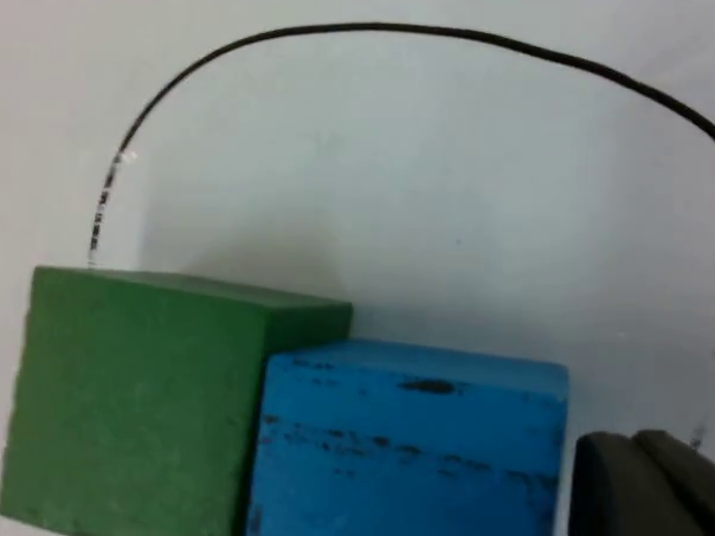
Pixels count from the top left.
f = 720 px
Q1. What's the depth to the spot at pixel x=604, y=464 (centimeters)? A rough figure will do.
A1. Its depth is about 11 centimeters.

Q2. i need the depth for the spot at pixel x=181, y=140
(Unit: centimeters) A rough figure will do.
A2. 19 centimeters, roughly.

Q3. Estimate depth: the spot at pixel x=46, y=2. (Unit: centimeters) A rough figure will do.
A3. Estimated at 20 centimeters.

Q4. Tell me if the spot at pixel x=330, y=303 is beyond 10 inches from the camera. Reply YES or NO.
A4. NO

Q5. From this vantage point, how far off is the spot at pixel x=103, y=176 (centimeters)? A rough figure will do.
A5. Approximately 19 centimeters.

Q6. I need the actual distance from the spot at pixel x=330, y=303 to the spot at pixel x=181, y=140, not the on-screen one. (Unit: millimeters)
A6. It comes to 65 millimeters.

